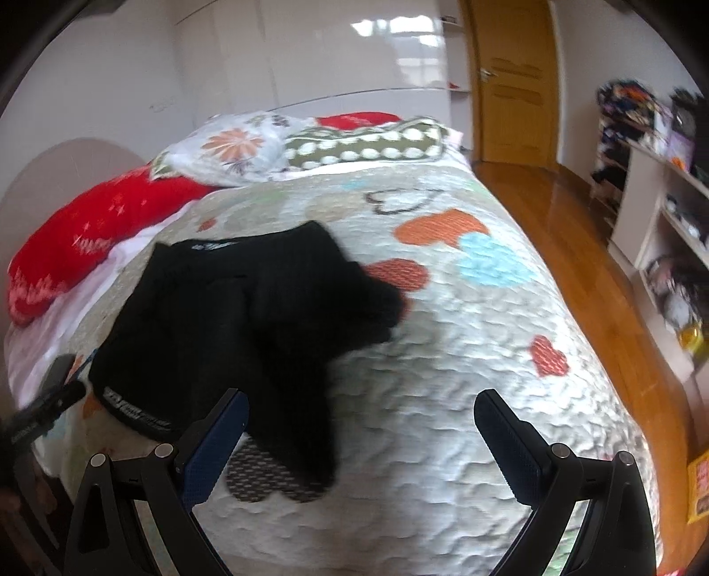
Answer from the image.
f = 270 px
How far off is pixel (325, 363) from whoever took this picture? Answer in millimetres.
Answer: It's roughly 201mm from the lens.
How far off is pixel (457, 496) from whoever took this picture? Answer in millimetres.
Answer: It's roughly 121mm from the lens.
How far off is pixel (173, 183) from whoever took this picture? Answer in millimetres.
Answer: It's roughly 598mm from the lens.
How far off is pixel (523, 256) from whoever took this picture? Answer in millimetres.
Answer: It's roughly 276mm from the lens.
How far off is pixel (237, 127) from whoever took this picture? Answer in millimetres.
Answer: It's roughly 632mm from the lens.
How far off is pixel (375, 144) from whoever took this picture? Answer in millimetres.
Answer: It's roughly 545mm from the lens.
